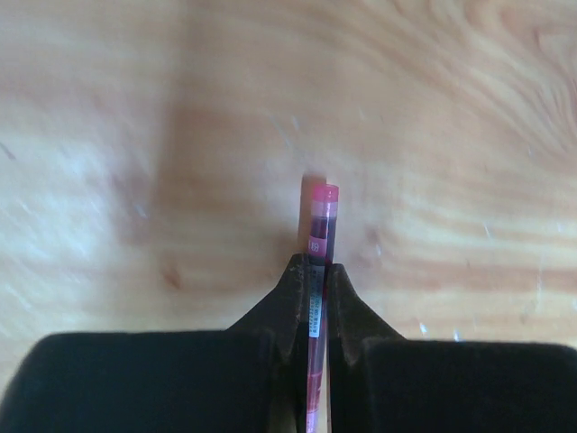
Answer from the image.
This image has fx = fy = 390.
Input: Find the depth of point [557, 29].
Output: I'd say 155 mm.
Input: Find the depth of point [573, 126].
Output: I'd say 172 mm.
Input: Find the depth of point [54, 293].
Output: I'd say 131 mm.
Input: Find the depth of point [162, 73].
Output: I'd say 122 mm.
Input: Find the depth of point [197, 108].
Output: I'd say 127 mm.
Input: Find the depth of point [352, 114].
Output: I'd say 142 mm.
